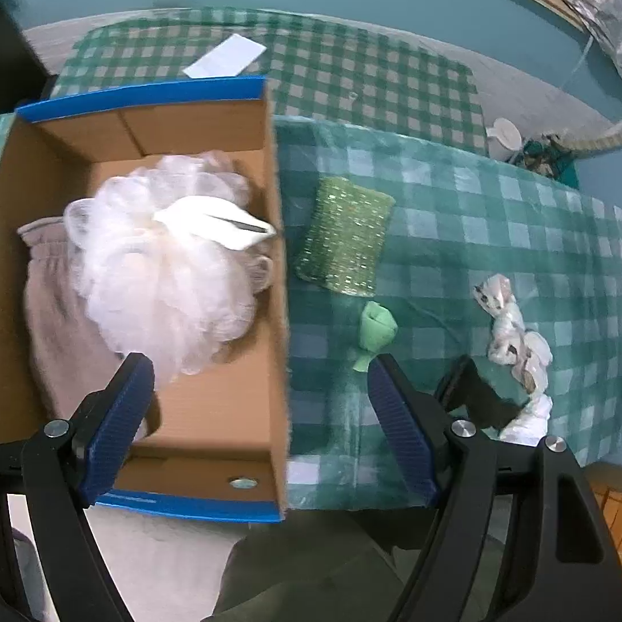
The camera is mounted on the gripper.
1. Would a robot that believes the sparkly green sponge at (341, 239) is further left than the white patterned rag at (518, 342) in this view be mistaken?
No.
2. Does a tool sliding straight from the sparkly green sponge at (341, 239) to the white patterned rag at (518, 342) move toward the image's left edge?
No.
